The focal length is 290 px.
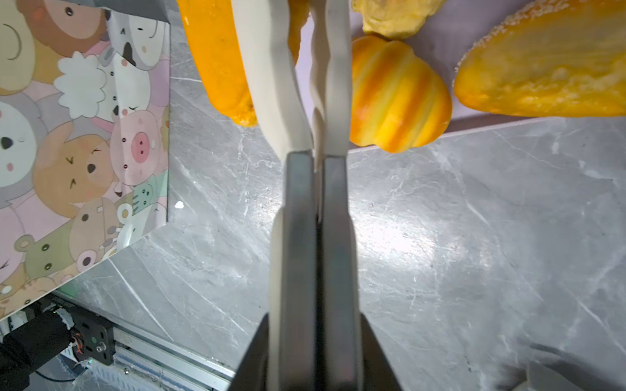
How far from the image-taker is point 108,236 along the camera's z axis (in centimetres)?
26.9

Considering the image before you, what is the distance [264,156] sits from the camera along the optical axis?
0.275 m

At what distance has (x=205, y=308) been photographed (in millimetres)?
372

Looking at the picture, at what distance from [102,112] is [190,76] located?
83mm

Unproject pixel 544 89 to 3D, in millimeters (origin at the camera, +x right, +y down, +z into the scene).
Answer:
(121, -52, 147)

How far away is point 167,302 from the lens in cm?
39.5

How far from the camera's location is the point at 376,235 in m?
0.262

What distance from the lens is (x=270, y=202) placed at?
289 millimetres

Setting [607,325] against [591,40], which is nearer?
[591,40]

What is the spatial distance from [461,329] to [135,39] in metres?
0.364

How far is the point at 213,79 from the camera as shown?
135mm

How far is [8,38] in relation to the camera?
0.164m

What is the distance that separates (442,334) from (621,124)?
198mm

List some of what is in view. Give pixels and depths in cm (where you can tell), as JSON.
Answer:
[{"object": "long loaf", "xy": [206, 23]}, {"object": "striped bun", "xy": [395, 95], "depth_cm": 16.9}]

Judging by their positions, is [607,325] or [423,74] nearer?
[423,74]

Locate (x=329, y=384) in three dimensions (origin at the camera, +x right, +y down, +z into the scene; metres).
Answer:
(0.004, 0.037, 0.067)

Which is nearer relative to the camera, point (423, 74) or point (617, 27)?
point (617, 27)

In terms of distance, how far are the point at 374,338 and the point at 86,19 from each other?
26.4 centimetres
